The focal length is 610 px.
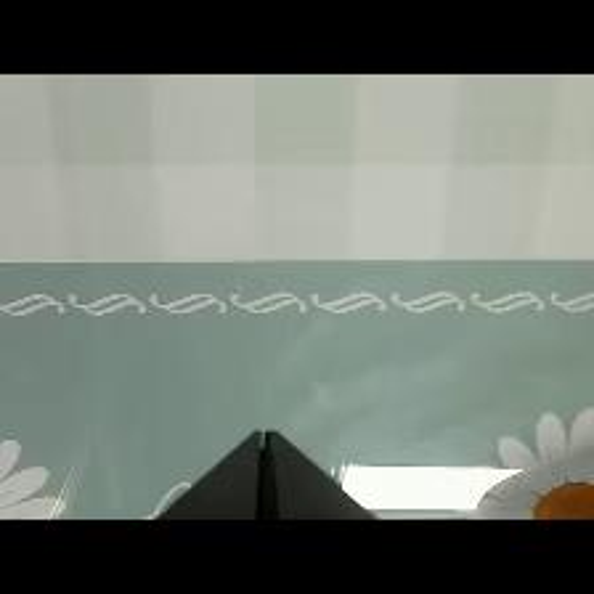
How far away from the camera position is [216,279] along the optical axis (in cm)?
28.7

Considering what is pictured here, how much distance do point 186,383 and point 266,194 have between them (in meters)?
0.100

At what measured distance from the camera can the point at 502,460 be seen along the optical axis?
325 millimetres

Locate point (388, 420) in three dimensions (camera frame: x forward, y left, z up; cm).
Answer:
(31.5, -6.8, -4.7)

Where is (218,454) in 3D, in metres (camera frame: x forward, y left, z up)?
(0.319, 0.021, -0.065)

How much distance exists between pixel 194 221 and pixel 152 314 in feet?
0.167

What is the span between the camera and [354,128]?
0.844 ft

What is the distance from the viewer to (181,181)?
0.865 ft

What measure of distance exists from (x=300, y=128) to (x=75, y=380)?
16.2cm

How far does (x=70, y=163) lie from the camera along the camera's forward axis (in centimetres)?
25.8

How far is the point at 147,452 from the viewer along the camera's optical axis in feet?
1.040

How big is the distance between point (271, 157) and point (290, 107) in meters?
0.022

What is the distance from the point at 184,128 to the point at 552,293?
189 mm

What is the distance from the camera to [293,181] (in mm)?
265

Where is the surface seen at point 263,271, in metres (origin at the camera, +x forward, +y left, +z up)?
(0.286, -0.003, 0.027)

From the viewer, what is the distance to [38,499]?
32.4 cm

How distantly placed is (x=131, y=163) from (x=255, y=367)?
0.113 metres

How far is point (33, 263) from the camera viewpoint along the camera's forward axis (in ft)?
0.925
